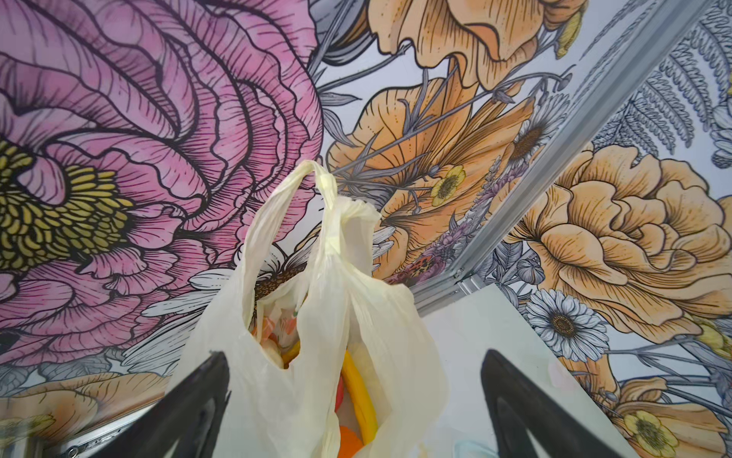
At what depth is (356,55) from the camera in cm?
17.1

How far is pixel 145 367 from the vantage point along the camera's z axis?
0.977ft

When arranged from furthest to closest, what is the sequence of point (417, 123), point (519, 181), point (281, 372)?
point (519, 181)
point (417, 123)
point (281, 372)

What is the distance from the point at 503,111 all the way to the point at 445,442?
0.422m

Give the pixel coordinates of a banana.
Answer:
(352,372)

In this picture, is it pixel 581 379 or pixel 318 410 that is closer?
pixel 318 410

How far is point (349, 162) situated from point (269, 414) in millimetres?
190

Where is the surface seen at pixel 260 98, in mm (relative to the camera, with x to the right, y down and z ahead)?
(-60, -72, 161)

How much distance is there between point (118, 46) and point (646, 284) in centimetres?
61.6

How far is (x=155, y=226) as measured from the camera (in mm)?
185

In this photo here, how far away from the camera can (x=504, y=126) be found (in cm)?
31.7

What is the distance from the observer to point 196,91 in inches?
5.60

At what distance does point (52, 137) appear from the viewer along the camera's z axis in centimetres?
12.7

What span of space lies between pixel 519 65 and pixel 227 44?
10.42 inches

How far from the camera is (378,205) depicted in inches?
11.83

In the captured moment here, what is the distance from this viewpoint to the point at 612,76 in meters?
0.341

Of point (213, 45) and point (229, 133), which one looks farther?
point (229, 133)

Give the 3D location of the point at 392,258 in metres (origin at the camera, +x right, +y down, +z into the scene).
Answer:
(0.058, 0.057, 0.424)
